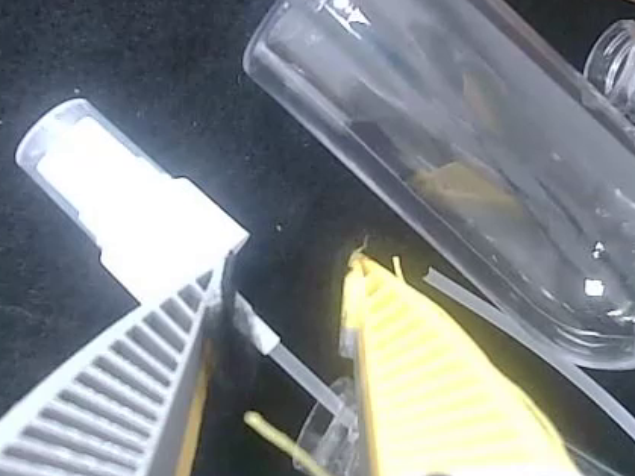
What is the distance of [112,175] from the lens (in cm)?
13.2

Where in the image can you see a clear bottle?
(499, 194)

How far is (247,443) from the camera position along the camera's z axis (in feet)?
0.462

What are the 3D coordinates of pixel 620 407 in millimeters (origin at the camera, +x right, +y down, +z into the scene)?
(65, 36, 153)

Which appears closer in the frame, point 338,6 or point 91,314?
point 338,6

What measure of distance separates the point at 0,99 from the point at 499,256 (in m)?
0.105

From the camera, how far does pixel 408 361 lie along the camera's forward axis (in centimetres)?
10.5

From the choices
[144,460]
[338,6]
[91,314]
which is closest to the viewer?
[144,460]

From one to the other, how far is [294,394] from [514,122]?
0.069m

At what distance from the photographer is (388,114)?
12.3cm

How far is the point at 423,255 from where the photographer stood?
5.93 inches

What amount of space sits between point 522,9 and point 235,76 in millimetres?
69

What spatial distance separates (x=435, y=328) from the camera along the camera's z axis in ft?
0.359

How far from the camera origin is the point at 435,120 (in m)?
0.122

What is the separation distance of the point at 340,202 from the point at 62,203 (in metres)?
0.057

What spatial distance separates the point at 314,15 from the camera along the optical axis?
115 mm

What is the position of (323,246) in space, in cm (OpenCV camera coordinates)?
(0.1, 0.2, 14.8)

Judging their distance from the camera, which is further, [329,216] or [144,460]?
[329,216]
